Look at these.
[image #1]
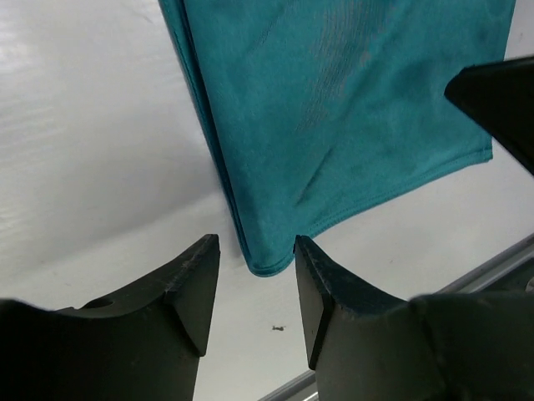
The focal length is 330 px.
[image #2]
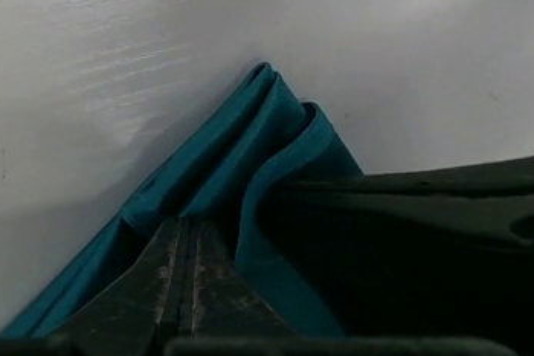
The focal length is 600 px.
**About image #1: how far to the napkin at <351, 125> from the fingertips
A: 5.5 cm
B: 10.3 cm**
B

